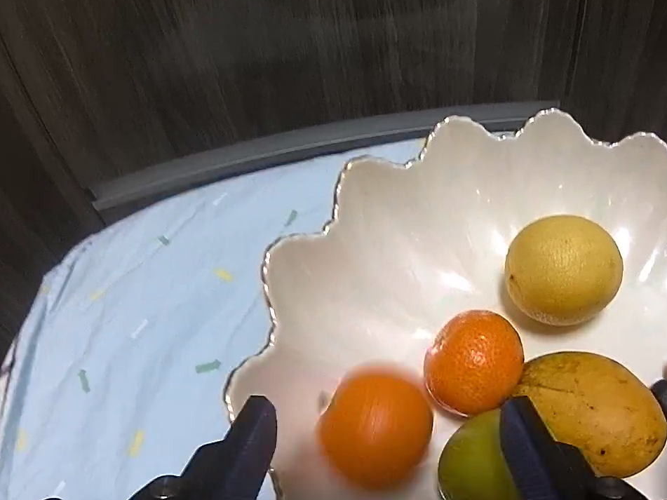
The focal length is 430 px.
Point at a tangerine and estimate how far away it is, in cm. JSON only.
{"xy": [474, 362], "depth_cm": 16.8}
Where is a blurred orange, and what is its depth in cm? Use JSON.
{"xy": [374, 428], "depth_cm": 14.9}
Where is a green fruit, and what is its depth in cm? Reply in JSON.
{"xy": [474, 473], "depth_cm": 14.0}
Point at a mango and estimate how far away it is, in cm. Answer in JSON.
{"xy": [597, 412], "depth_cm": 15.4}
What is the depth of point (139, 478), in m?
0.183
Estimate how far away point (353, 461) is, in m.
0.150
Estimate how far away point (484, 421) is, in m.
0.150
